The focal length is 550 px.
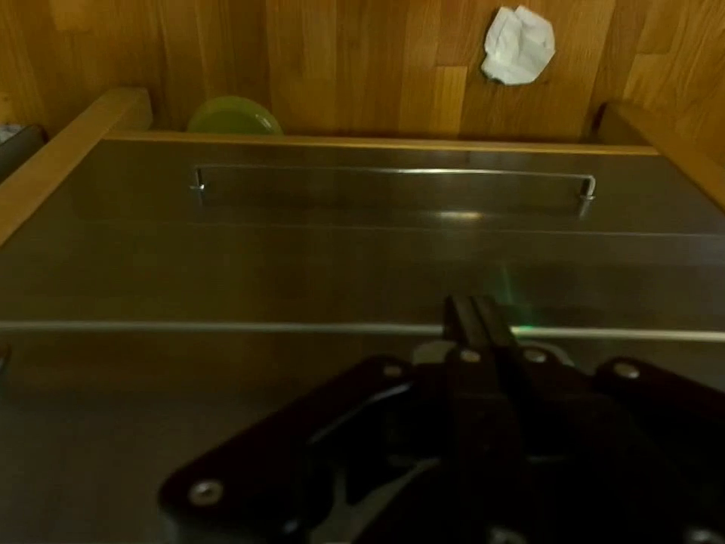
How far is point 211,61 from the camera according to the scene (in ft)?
3.083

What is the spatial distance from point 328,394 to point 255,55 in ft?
3.037

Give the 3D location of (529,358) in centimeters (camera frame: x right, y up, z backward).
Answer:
(3.8, -2.0, -12.6)

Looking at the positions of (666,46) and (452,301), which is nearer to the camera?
(452,301)

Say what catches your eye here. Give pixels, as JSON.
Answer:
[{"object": "handle", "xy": [392, 171]}]

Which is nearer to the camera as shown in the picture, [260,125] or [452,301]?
[452,301]

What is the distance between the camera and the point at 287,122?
999mm

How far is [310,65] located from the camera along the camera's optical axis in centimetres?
94.3

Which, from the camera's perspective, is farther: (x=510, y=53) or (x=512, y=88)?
(x=512, y=88)

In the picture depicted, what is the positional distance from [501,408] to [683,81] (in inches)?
42.50

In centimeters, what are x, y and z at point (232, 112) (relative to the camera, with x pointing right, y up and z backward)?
(-22.6, 27.7, -96.3)

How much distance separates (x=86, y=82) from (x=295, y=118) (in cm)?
36.1

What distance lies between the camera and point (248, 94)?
0.971 meters

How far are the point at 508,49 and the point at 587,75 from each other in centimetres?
15.9

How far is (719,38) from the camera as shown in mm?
929

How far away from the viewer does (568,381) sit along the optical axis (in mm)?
116

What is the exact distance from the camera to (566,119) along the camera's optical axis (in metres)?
1.000

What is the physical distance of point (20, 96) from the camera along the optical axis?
3.185 ft
